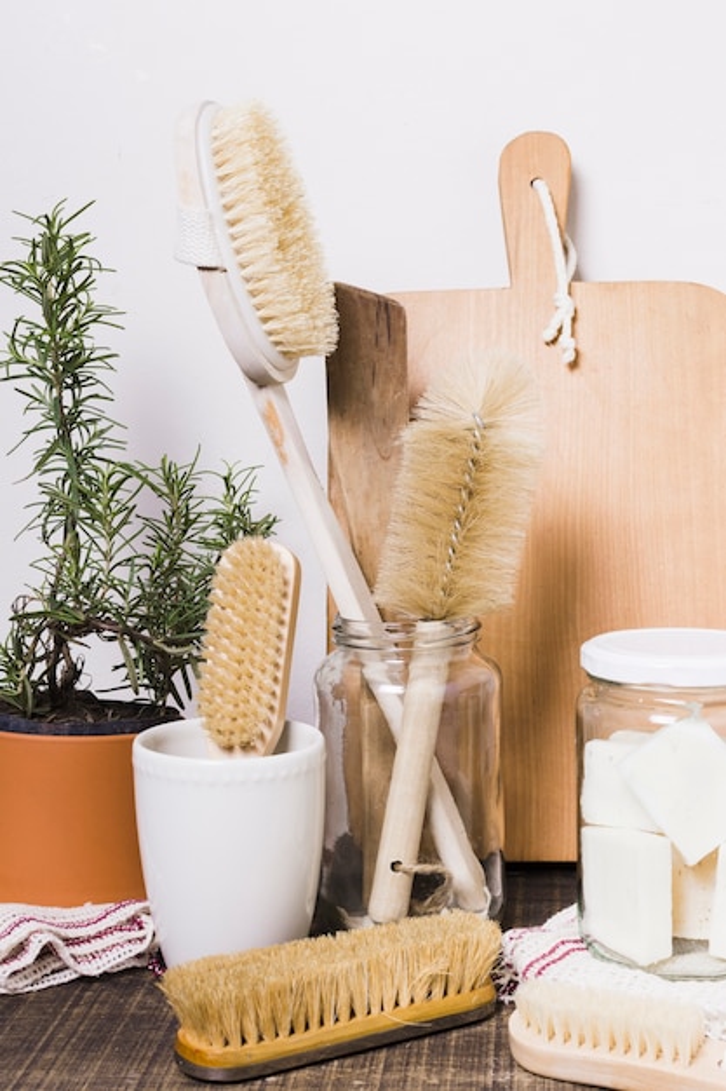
- Before the grasp: does the glass jar holding brush at 371,755 fit within a 6 cm grip aperture? Yes or no?
- No
- I'm wondering whether the white ceramic cup is less wide than 20 cm. Yes or no?
- Yes
- When you look at this photo, can you tell me which of the two, the white ceramic cup or the white cord loop, is positioned farther away from the camera that took it?
- The white cord loop
- What gripper opening do I need for the wooden scrub brush on table at 329,994? Use centimeters.
- About 5.1 cm
- How long is the brush with natural bristle at 246,284 at its longest point? Use centimeters.
- About 39.4 cm
- how far between the brush with natural bristle at 246,284 and the white cord loop at 563,279
Use centimeters.
- About 22.4 cm
- Need the wooden brush handle at 366,607's length. Use centimeters.
- About 28.3 cm
- Along whichever side is longest, how long is the glass jar holding brush at 371,755? Use centimeters.
- About 14.2 cm
